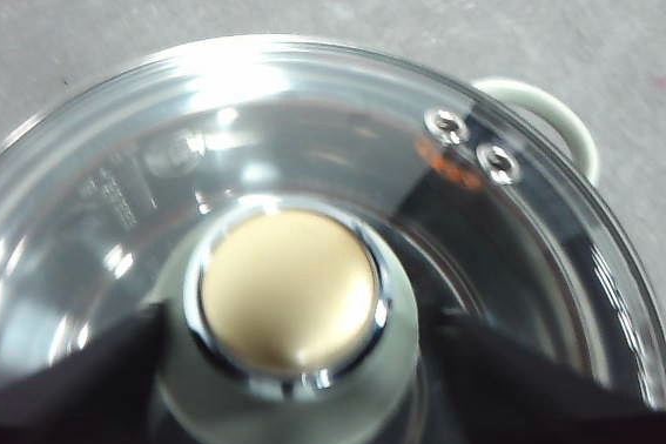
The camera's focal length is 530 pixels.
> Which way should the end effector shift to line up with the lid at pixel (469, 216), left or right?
Right.
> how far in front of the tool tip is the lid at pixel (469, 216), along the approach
88 mm.
